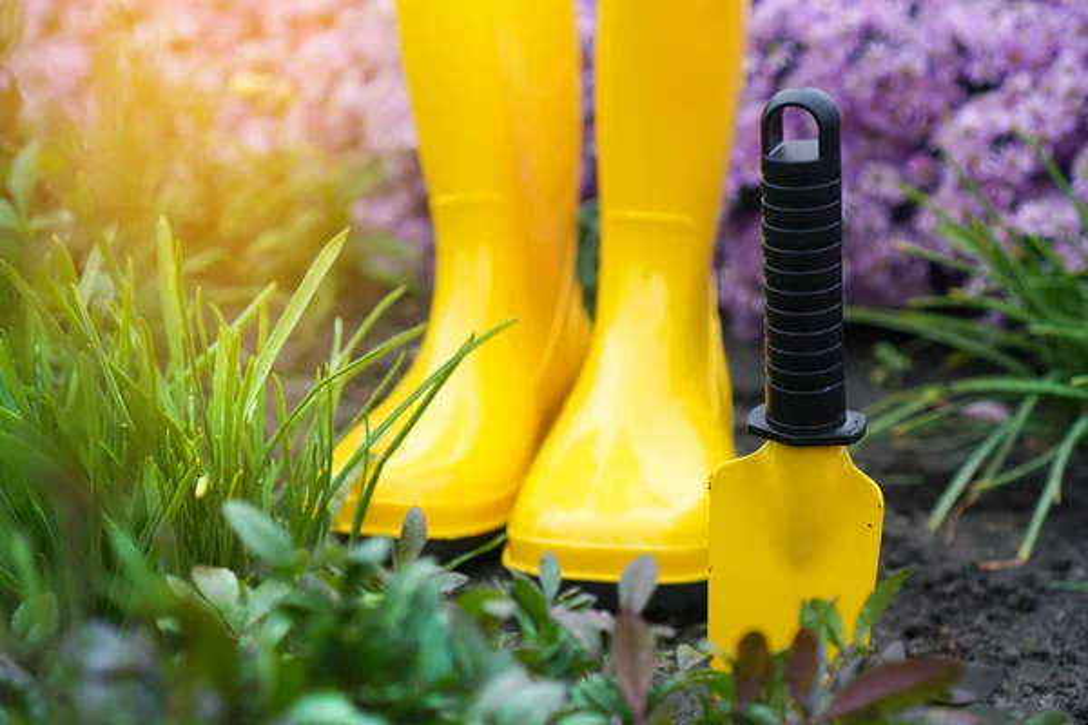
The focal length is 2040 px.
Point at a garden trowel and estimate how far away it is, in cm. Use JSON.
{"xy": [800, 415], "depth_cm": 76.5}
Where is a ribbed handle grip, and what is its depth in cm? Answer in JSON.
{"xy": [804, 278], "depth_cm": 74.7}
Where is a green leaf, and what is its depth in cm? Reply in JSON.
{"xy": [292, 316], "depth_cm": 82.4}
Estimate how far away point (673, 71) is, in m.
0.97
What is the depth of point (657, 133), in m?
0.99
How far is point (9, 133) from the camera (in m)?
1.21
